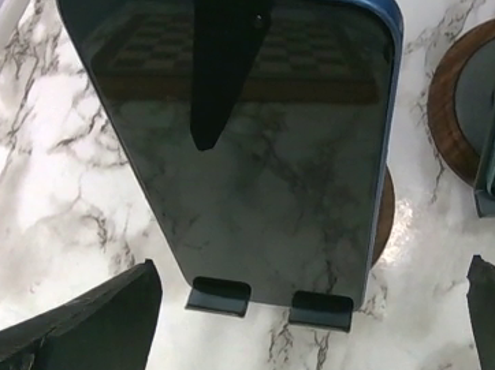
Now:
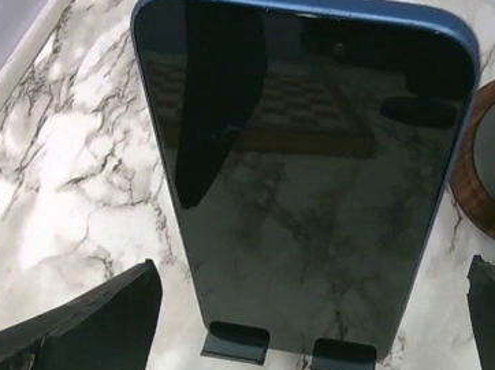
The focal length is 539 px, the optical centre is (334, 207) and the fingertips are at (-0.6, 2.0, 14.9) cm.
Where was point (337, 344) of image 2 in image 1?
[314, 296]
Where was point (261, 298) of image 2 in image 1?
[254, 250]
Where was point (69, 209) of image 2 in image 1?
[60, 170]
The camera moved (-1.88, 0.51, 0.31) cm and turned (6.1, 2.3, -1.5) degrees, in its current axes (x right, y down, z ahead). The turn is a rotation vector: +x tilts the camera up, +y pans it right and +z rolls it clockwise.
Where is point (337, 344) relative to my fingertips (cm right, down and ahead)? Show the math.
Same point in image 1: (314, 296)
Lens distortion: small
Without the rotation = (314, 296) rotated by (-6.1, -2.3, 1.5) degrees = (288, 356)
Shift in x = 288 − 337 = -49 px
Pixels from centre = 288 − 334 = -46 px
Depth = (focal length × move right − pixels from centre × move ahead) / shift = (539 × (-1.88) − (-46) × 0.31) / (-49) = (-1013.32 − (-14.26)) / (-49) = -999.06 / (-49) = 20.4 cm
Right of the camera = (x − centre x) × depth / focal length = (337 − 334) × 20.4 / 539 = 0.1 cm
Down from the camera = (y − centre y) × depth / focal length = (344 − 207) × 20.4 / 539 = 5.2 cm
Offset = (right, down, depth) − fingertips = (0.1, 5.2, 20.4) − (-0.6, 2.0, 14.9) = (0.7, 3.2, 5.5) cm
Would the fingertips close on that exact spot? no
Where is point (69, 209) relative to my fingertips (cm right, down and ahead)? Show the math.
Same point in image 1: (60, 170)
Lens distortion: small
Without the rotation = (60, 170) rotated by (-6.1, -2.3, 1.5) degrees = (33, 220)
Shift in x = 33 − 69 = -36 px
Pixels from centre = 33 − 334 = -301 px
Depth = (focal length × move right − pixels from centre × move ahead) / shift = (539 × (-1.88) − (-301) × 0.31) / (-36) = (-1013.32 − (-93.31)) / (-36) = -920.01 / (-36) = 25.6 cm
Right of the camera ≈ -12.7 cm
Down from the camera ≈ 0.1 cm
Offset = (right, down, depth) − fingertips = (-12.7, 0.1, 25.6) − (-0.6, 2.0, 14.9) = (-12.1, -1.9, 10.7) cm
Would the fingertips close on that exact spot? no
